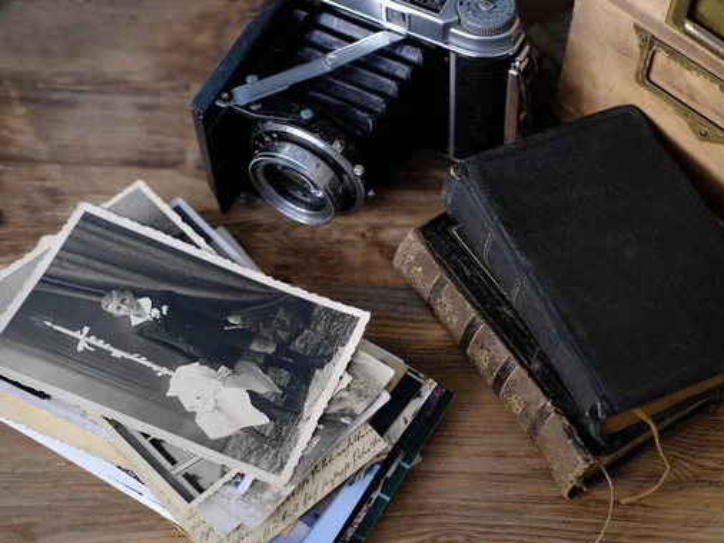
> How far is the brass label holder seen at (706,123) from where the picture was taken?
710 millimeters
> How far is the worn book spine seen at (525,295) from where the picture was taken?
689 millimeters
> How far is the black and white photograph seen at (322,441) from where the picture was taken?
694 millimeters
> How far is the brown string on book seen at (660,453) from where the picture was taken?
701 millimeters
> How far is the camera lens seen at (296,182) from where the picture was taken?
773 millimeters
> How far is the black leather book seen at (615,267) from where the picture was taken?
691 millimeters
